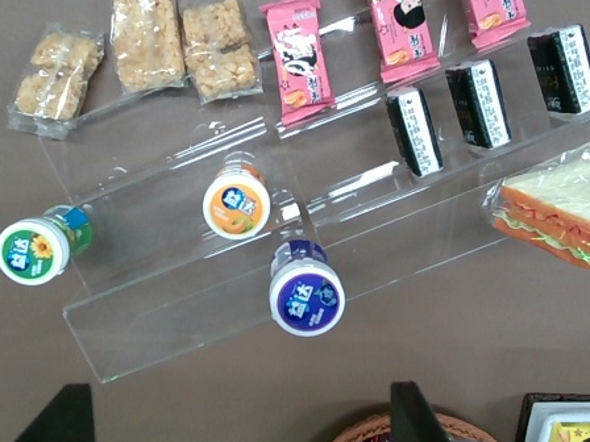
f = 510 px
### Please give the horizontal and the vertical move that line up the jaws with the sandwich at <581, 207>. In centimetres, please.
23.7 cm right and 2.9 cm up should do it.

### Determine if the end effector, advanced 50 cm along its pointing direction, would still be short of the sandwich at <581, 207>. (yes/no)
no

